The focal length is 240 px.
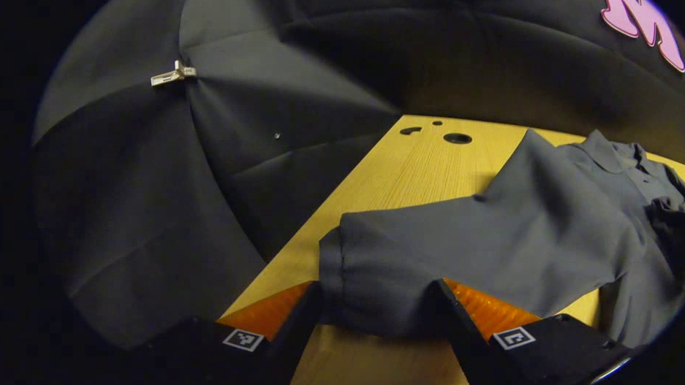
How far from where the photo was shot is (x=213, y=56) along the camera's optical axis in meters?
0.362

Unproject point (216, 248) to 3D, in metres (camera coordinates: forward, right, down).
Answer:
(0.470, -0.292, 0.148)

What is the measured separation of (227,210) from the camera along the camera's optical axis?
496 millimetres

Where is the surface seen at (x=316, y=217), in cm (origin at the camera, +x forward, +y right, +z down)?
(25.6, -2.9, 3.1)

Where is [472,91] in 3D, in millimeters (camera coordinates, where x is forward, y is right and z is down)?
(388, 264, -238)

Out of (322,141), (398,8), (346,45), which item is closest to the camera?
(398,8)

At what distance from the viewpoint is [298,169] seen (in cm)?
55.1

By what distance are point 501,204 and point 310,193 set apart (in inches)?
18.08

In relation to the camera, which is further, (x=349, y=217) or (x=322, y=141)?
(x=322, y=141)

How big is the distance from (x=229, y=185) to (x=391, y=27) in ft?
1.659

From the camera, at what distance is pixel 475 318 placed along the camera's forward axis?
7.9 centimetres

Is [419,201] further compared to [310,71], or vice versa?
[310,71]

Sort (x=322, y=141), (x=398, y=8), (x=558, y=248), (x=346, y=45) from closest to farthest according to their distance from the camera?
1. (x=558, y=248)
2. (x=398, y=8)
3. (x=346, y=45)
4. (x=322, y=141)

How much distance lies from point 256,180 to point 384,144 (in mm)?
307

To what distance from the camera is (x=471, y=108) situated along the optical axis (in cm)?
42.8

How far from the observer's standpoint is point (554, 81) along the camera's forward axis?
261 mm

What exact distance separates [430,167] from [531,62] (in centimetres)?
32.9

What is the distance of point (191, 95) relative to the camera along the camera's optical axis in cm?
37.9

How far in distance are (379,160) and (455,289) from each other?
0.267 metres

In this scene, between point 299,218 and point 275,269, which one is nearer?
point 275,269

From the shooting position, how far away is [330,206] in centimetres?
26.9

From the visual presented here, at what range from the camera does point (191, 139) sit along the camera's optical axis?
403mm

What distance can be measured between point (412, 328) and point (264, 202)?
49.4cm
